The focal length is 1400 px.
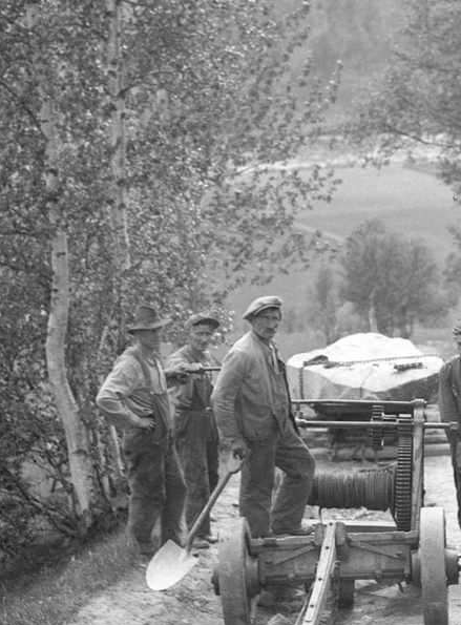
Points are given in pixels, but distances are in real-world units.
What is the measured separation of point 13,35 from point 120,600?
9194 mm

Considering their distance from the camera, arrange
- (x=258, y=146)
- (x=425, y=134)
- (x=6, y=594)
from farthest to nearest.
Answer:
1. (x=425, y=134)
2. (x=258, y=146)
3. (x=6, y=594)

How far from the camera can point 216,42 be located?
73.4 feet

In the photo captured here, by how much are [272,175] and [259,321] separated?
2152 cm

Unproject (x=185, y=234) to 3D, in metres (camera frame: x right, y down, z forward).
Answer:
(-0.66, -1.13, 20.85)

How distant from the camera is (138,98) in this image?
22.1 m

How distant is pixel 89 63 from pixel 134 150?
1.68 metres

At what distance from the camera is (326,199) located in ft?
106

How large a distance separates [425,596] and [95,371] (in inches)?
340

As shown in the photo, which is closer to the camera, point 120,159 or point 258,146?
point 120,159

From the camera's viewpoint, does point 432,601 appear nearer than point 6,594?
Yes

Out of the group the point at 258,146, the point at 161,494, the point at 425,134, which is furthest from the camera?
the point at 425,134

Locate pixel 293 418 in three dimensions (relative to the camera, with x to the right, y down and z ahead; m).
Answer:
(0.54, 0.92, 12.13)

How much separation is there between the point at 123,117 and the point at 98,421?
4.24 meters

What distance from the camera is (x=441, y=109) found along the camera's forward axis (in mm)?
37788

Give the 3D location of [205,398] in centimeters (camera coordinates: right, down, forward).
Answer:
(-26, 87, 1425)

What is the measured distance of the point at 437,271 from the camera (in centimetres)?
5510

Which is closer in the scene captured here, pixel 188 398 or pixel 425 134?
pixel 188 398

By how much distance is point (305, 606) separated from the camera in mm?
11662

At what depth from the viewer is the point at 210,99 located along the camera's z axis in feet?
77.5

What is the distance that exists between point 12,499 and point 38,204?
4073mm

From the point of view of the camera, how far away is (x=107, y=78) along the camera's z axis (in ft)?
64.2

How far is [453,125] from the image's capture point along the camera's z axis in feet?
124
